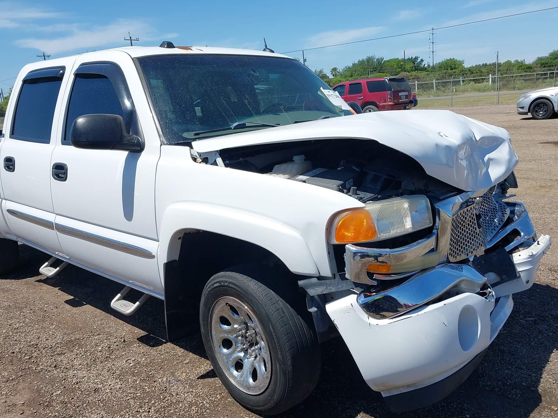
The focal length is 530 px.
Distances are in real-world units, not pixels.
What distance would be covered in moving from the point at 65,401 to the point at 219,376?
3.27 ft

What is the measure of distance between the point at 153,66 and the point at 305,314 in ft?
6.62

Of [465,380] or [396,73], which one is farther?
[396,73]

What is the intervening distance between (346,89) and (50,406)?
25.3 metres

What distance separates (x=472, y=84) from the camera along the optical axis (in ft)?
148

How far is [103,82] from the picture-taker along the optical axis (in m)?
3.83

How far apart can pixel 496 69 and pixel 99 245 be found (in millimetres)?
45906

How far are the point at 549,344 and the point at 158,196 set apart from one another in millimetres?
2761

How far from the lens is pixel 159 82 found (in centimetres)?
357

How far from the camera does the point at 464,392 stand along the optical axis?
121 inches

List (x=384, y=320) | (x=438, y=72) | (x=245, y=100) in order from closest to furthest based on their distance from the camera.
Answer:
(x=384, y=320) → (x=245, y=100) → (x=438, y=72)

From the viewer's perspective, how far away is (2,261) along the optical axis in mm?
5595

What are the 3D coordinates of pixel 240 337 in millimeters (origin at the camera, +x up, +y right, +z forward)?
(-730, -220, 3003)

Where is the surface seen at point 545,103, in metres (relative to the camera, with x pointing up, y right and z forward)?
(3.74, 9.48, 19.21)

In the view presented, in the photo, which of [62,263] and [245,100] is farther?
[62,263]

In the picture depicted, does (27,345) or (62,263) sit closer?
(27,345)

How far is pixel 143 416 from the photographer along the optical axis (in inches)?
120

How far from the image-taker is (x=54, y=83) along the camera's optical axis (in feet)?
14.6

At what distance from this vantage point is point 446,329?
234 centimetres

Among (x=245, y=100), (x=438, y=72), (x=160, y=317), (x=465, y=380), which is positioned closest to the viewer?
(x=465, y=380)

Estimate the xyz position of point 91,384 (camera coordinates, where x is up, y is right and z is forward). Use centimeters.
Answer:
(-115, -124, 344)

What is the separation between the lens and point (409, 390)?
2.45 meters

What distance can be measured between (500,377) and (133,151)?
267 centimetres
